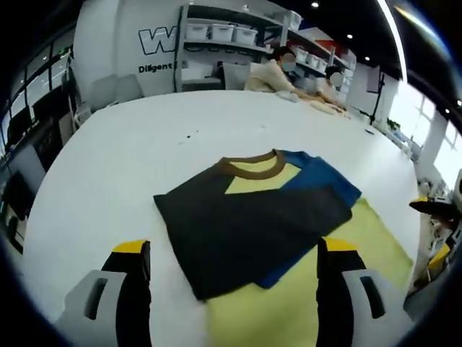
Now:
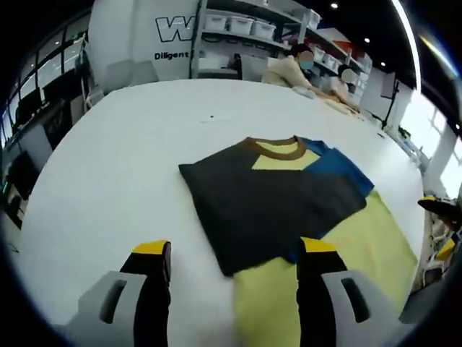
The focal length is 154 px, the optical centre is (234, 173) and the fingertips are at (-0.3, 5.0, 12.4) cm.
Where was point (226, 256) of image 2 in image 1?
[199, 281]
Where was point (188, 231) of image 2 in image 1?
[162, 259]
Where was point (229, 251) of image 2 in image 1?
[202, 276]
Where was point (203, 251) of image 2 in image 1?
[177, 279]
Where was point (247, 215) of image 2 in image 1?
[219, 243]
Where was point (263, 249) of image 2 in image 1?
[237, 274]
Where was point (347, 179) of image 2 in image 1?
[330, 191]
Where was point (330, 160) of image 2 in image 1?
[312, 171]
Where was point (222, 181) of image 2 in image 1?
[195, 210]
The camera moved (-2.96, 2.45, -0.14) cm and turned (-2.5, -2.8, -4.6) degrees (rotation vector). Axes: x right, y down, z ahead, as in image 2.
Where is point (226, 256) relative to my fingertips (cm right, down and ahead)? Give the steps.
In image 1: (199, 281)
Lens distortion: too large to triangulate
Estimated depth: about 12.7 cm
Right of the camera: about -0.8 cm
Down from the camera: about 7.6 cm
From the fingertips = (right, down, depth) - fingertips = (-0.8, 7.6, 12.7) - (-0.3, 5.0, 12.4) = (-0.5, 2.6, 0.3) cm
Between the fingers? no
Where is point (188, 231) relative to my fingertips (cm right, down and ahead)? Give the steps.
In image 1: (162, 259)
Lens distortion: too large to triangulate
Estimated depth: about 14.6 cm
Right of the camera: about -4.8 cm
Down from the camera: about 6.0 cm
From the fingertips = (right, down, depth) - fingertips = (-4.8, 6.0, 14.6) - (-0.3, 5.0, 12.4) = (-4.5, 1.0, 2.2) cm
Between the fingers? no
